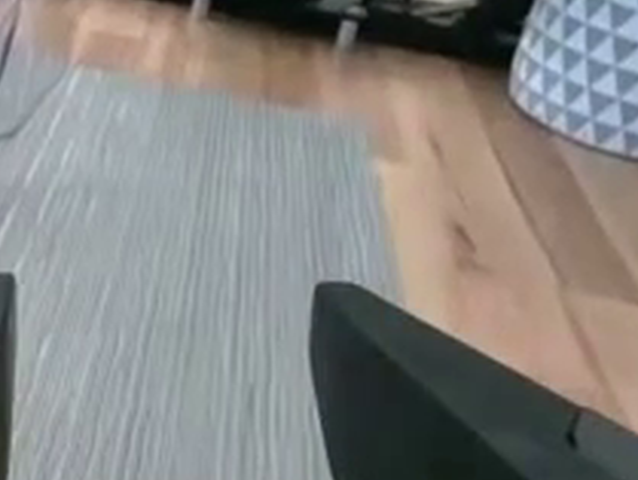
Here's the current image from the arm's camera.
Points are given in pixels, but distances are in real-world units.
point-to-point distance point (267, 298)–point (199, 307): 3.2 centimeters
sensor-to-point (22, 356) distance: 34.0 centimeters
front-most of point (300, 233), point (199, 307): point (199, 307)
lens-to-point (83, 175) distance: 46.2 centimeters
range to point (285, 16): 73.3 centimeters
